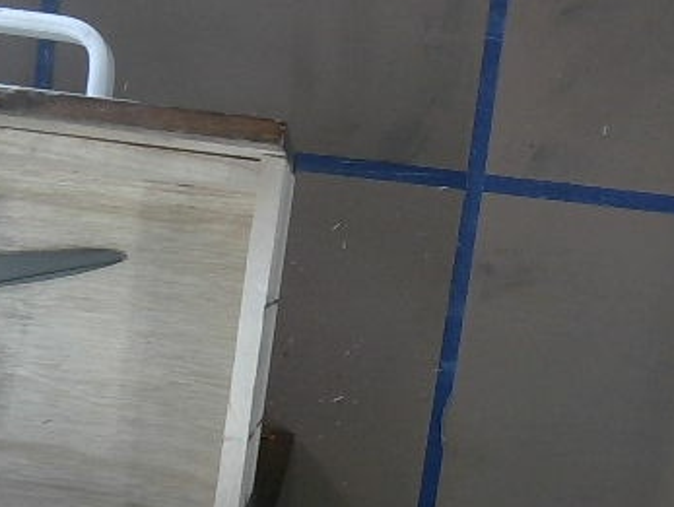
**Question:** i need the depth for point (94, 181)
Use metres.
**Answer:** Roughly 0.38m.

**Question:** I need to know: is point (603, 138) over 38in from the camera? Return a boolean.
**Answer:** false

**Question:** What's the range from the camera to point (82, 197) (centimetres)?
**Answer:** That's 39cm.

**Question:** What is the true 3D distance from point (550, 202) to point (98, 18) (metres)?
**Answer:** Around 0.27m, point to point.

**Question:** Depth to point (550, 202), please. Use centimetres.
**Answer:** Approximately 50cm.

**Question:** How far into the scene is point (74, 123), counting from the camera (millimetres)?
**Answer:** About 326mm from the camera.

